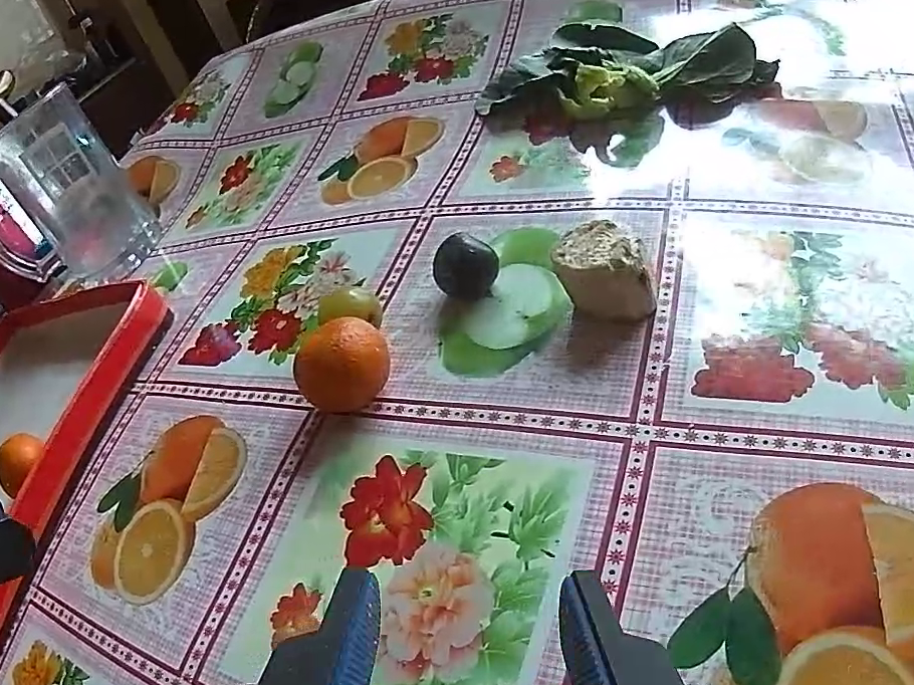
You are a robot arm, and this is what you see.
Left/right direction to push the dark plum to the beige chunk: right.
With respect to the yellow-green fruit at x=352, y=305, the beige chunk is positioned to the right in the frame.
